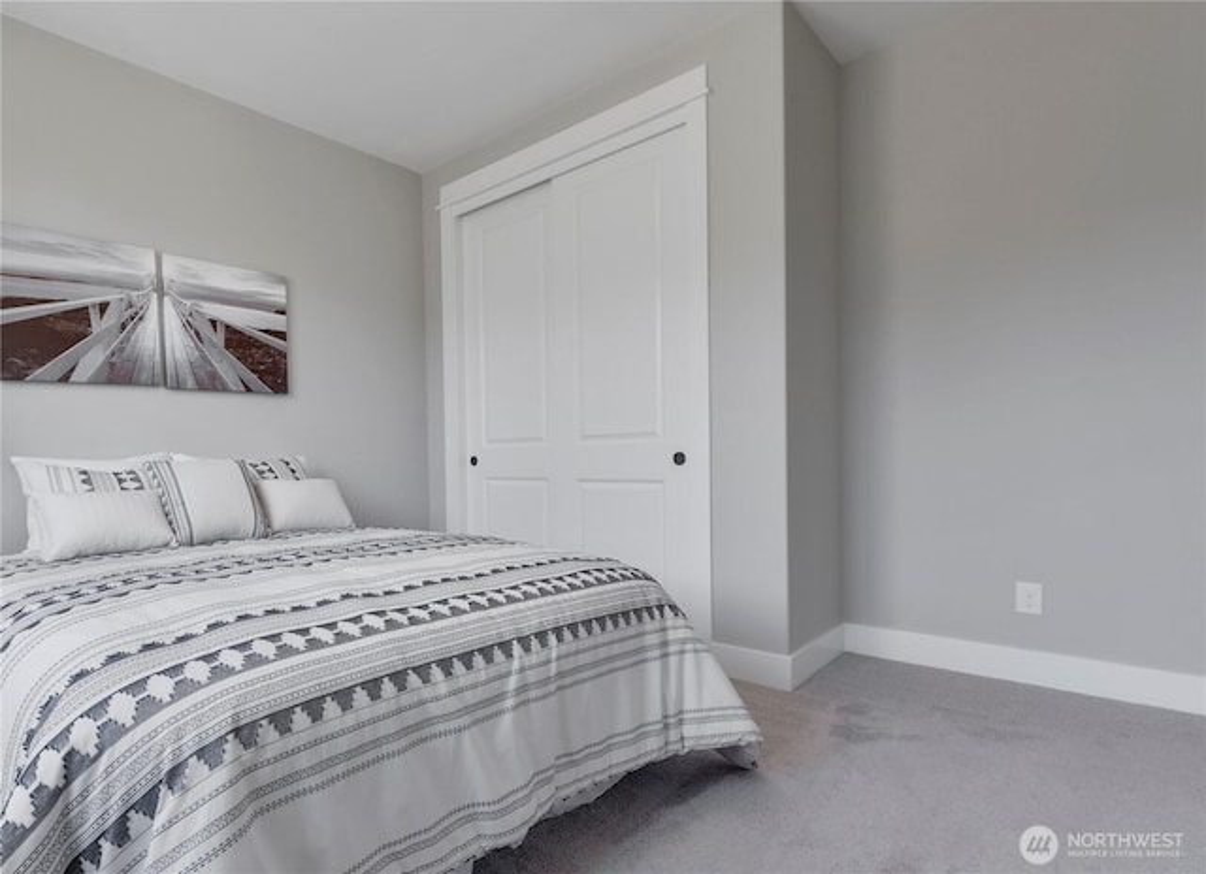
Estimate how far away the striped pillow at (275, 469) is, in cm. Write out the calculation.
Edges: (245, 467), (304, 464)
Actual span ≈ 24.3 cm
Span in pixels = √((304 − 245)² + (467 − 464)²) = 59 px
Focal length ≈ 650 px
Distance = focal length × actual span ÷ span in pixels = 650 × 24.3 ÷ 59 = 267.7 cm
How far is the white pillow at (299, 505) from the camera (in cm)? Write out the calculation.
Edges: (262, 506), (345, 502)
Actual span ≈ 31.8 cm
Span in pixels = √((345 − 262)² + (506 − 502)²) = 83 px
Distance = focal length × actual span ÷ span in pixels = 650 × 31.8 ÷ 83 = 249.0 cm
